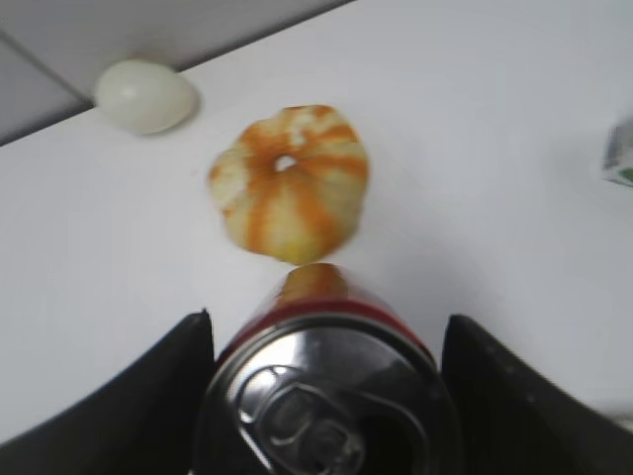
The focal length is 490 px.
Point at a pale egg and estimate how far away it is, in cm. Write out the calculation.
Location: (143, 96)
Edge pixels: (116, 124), (171, 69)
Size in the image = √((171 − 116)² + (124 − 69)²) = 78 px
True size ≈ 5.1 cm
Distance from the camera = focal length × true size / size in the image = 490 × 5.1 / 78 = 32.0 cm
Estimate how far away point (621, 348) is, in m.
0.32
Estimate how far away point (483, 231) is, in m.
0.33
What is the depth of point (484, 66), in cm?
34.5
